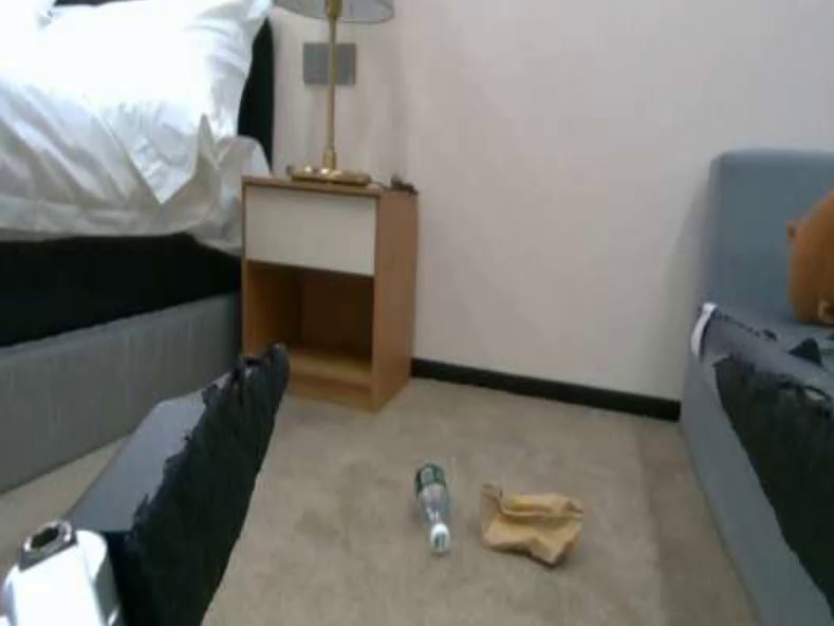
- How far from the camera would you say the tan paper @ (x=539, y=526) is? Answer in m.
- 0.870 meters.
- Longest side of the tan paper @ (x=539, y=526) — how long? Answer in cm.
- 16.6 centimeters.
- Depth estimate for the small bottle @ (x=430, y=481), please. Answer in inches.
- 36.5 inches.
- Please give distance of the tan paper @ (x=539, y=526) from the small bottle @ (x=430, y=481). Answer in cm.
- 20.1 centimeters.
